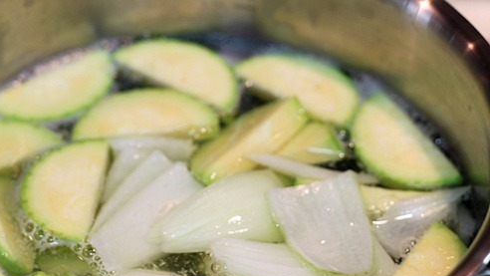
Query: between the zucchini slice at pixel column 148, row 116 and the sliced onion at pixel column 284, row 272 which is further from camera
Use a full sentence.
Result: Of the pair the zucchini slice at pixel column 148, row 116 and the sliced onion at pixel column 284, row 272, the one farther out is the zucchini slice.
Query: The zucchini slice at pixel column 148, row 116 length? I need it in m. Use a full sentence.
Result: Physically, the zucchini slice at pixel column 148, row 116 is about 0.06 m in length.
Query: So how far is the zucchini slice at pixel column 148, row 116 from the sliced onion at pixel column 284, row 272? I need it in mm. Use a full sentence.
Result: Measured point to point, the zucchini slice at pixel column 148, row 116 and the sliced onion at pixel column 284, row 272 are 102 mm apart.
